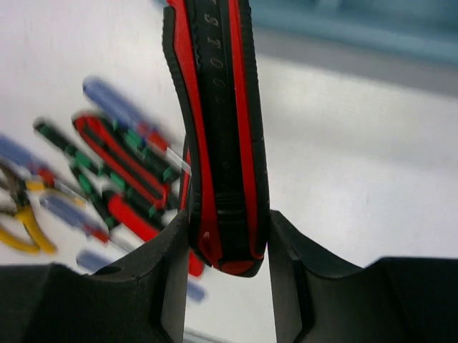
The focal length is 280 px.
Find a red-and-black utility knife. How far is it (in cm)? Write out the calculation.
Location: (207, 39)
Edges: (186, 140), (262, 132)
Size in pixels = √((262 - 186)² + (140 - 132)²) = 76 px
Actual size ≈ 3.1 cm
Depth = focal length × actual size / size in pixels = 280 × 3.1 / 76 = 11.4 cm
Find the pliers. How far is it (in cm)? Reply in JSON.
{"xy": [15, 184], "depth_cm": 35.9}
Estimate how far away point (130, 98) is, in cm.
31.7
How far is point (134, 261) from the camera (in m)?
0.08
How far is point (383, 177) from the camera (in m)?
0.29
